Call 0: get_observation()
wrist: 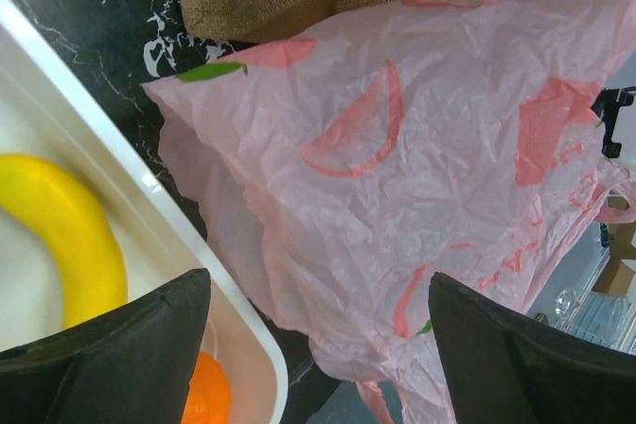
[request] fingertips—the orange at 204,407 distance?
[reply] Measured at the fingertips, my distance to the orange at 204,407 is 139 millimetres.
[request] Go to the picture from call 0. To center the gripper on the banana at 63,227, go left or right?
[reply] To line up with the banana at 63,227, the gripper must shift left.
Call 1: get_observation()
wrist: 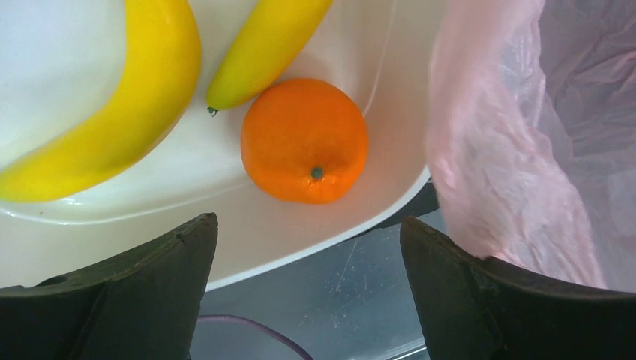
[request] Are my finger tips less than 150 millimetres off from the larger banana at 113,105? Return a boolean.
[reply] true
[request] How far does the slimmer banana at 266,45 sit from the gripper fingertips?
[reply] The distance separating the slimmer banana at 266,45 from the fingertips is 89 millimetres.
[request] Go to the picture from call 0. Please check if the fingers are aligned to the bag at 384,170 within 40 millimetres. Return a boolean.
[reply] true
